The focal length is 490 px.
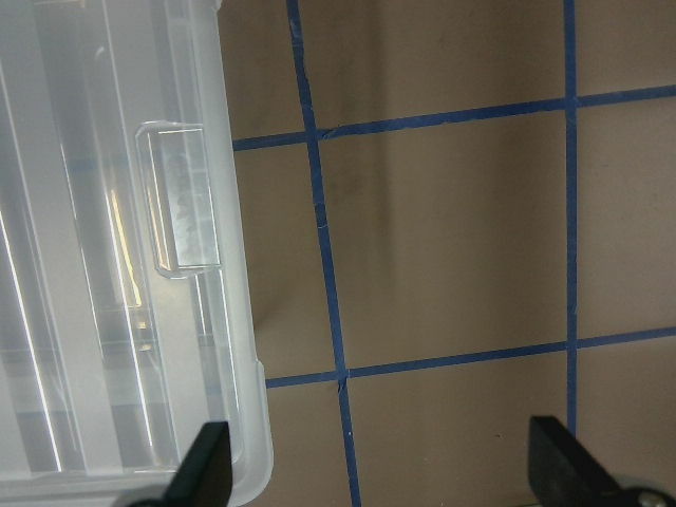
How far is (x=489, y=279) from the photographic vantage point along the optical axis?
1.588ft

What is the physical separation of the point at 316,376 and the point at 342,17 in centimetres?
33.9

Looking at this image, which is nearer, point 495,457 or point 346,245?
point 346,245

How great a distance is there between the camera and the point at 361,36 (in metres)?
0.426

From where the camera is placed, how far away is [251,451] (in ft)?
1.077

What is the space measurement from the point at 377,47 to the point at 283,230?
0.184 m

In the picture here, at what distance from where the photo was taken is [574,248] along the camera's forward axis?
1.575 feet

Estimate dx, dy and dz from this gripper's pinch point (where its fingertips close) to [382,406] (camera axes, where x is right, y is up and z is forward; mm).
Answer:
(33, -102, 352)

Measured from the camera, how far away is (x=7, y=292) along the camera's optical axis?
36.9 cm

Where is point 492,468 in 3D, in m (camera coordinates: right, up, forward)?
(0.167, -0.235, 0.537)

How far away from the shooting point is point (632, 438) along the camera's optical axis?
535mm

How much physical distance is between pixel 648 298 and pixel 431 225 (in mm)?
237

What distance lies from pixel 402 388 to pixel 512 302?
0.141 m

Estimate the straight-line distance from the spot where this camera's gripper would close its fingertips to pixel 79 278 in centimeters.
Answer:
30.2

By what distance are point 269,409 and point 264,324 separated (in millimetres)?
94

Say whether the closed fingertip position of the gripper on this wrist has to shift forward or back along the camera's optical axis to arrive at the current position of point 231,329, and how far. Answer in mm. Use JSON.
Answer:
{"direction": "forward", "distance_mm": 145}

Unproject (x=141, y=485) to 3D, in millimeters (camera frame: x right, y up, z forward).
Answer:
(-154, -180, 379)

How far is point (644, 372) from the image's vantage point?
20.29 inches

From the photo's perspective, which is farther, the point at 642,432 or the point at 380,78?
the point at 642,432

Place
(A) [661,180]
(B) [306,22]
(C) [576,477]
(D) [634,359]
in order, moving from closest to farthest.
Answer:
(C) [576,477], (B) [306,22], (A) [661,180], (D) [634,359]

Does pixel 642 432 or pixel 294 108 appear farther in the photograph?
pixel 642 432

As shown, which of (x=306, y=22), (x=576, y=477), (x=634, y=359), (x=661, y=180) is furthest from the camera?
(x=634, y=359)

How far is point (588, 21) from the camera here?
1.413ft

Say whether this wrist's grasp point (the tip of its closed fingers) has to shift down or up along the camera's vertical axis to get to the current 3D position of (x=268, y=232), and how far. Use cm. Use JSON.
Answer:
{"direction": "up", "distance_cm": 7.7}

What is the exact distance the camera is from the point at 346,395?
19.99 inches

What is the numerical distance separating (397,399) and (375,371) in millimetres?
41

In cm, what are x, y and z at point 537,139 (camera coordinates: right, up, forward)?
(18.2, 10.5, 45.4)
